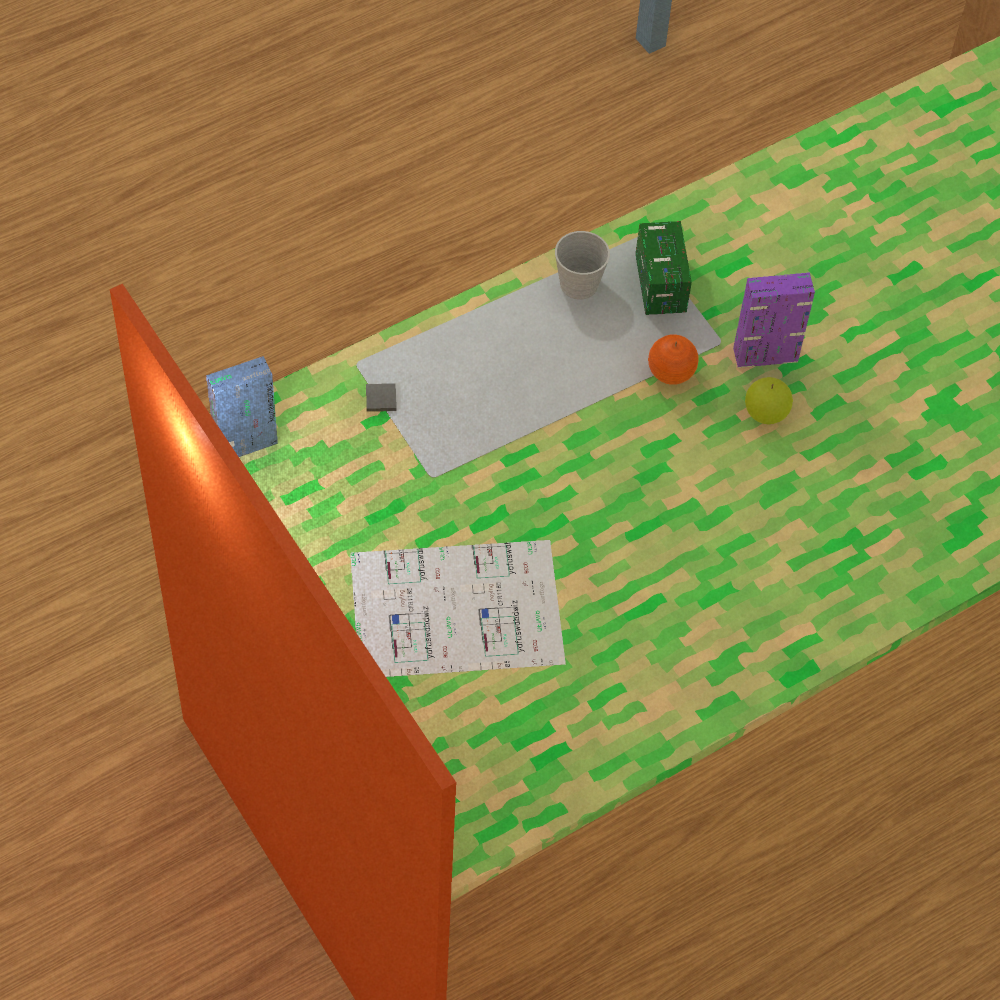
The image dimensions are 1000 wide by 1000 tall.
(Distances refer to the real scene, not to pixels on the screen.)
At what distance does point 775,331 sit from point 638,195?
1509 mm

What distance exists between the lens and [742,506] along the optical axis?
3561 mm

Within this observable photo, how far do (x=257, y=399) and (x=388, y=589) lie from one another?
339 millimetres

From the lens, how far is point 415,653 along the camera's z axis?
3.407 m

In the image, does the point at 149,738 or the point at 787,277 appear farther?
the point at 149,738

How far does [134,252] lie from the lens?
16.230 feet

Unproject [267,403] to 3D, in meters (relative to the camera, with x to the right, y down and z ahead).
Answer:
(-0.343, -0.142, 3.491)

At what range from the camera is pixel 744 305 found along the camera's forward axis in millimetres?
3603

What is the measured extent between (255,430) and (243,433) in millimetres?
19

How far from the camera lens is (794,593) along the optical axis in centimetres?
348.3

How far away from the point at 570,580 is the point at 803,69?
2.181m

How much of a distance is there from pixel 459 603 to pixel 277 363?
147.5 centimetres

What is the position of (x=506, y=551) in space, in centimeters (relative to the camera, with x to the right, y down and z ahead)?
(1.0, 7.6, 350.4)

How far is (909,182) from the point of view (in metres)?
3.910

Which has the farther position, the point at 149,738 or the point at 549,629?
the point at 149,738

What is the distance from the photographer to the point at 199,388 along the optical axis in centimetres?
477.0

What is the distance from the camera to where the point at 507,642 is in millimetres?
3422

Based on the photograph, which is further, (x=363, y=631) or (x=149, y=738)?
(x=149, y=738)

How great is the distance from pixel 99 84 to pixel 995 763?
2415 mm

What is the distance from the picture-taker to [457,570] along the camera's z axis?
137.15 inches

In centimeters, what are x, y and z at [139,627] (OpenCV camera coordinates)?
(-68.2, 24.1, 447.4)
